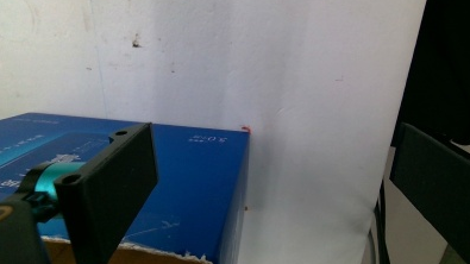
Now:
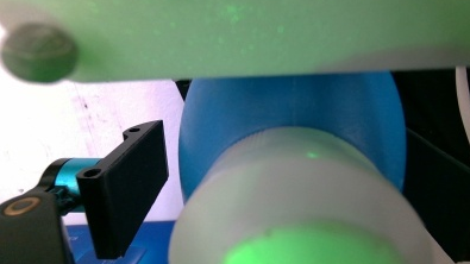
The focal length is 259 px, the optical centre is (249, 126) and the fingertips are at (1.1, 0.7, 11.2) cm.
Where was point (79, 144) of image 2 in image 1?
[75, 13]
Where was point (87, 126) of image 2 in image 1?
out of view
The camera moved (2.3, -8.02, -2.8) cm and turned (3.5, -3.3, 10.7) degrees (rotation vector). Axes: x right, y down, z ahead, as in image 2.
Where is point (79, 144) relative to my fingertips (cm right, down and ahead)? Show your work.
In image 1: (75, 13)
Lens distortion: small
Without the rotation = (75, 13) rotated by (-3.5, 3.3, -10.7) degrees = (84, 66)
Disparity in y = 66 - 144 = -78 px
Pixels from centre = 66 - 126 = -60 px
Depth = (focal length * move down - pixels from centre * move ahead) / disparity = (259 * (-8.02) - (-60) * (-2.8)) / (-78) = (-2077.18 - 168) / (-78) = -2245.18 / (-78) = 28.8 cm
Right of the camera: about -19.2 cm
Down from the camera: about 2.0 cm
Offset = (right, down, depth) - fingertips = (-19.2, 2.0, 28.8) - (1.1, 0.7, 11.2) = (-20.3, 1.3, 17.6) cm
Between the fingers? no
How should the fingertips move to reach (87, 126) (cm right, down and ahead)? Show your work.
In image 1: out of view, so can't triangulate
Depth: about 27.6 cm
Right of the camera: about -17.5 cm
Down from the camera: about 0.0 cm
Offset = (right, down, depth) - fingertips = (-17.5, 0.0, 27.6) - (1.1, 0.7, 11.2) = (-18.6, -0.7, 16.4) cm
Between the fingers? no
